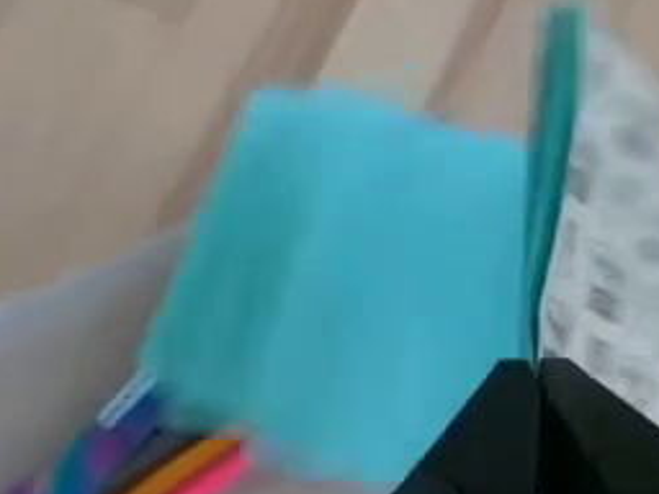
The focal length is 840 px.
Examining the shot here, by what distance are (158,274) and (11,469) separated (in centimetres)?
6.9

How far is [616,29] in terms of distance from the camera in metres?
0.305

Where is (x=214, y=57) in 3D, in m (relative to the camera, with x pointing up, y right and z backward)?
(0.061, -0.036, -0.278)

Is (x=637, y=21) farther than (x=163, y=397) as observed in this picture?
Yes

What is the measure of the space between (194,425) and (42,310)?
57 millimetres

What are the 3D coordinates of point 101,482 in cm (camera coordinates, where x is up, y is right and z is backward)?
(-6.7, -6.3, -24.7)

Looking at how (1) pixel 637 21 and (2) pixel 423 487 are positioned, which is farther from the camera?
(1) pixel 637 21

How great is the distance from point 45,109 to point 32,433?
97 mm

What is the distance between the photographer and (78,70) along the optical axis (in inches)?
10.67

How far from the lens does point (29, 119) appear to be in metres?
0.267

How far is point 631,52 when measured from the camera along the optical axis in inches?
11.99

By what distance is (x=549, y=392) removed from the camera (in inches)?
3.60

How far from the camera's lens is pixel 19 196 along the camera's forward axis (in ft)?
0.867

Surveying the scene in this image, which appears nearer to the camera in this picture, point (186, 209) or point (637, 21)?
point (186, 209)

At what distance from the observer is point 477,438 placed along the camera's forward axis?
79 millimetres

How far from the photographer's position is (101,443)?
247mm

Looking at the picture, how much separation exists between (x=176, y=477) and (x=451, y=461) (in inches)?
7.69

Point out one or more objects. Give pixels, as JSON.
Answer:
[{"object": "greenish card pack", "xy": [356, 284]}]
